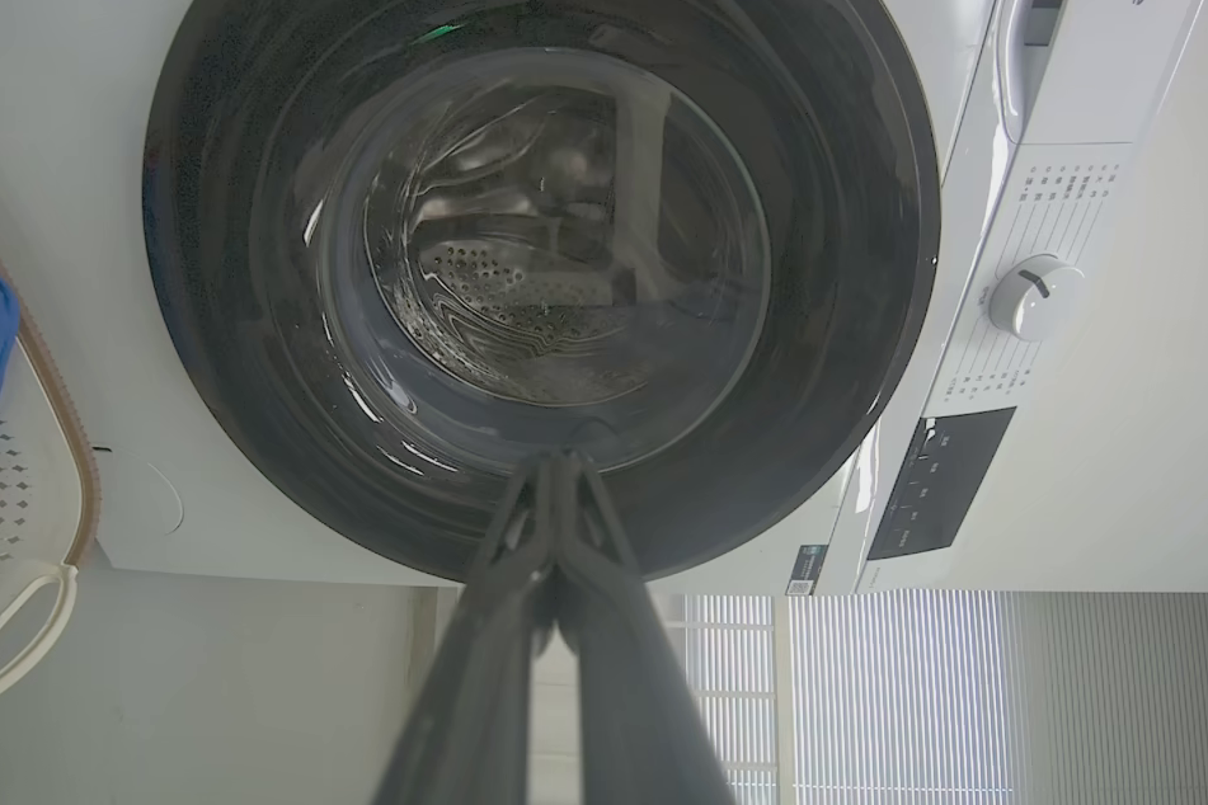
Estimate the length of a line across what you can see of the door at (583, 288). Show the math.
Physical span ≈ 49.8 cm
Edges: (154, 288), (931, 288)
Span in pixels = 931 - 154 = 777 px
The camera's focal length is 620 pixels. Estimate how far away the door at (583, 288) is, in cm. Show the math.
Depth = focal length * physical span / span in pixels = 620 * 49.8 / 777 = 39.7 cm
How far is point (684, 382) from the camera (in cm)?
47.5
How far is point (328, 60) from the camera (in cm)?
34.7
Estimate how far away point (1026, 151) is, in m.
0.376
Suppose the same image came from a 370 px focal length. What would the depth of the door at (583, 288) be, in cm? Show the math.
Depth = focal length * physical span / span in pixels = 370 * 49.8 / 777 = 23.7 cm
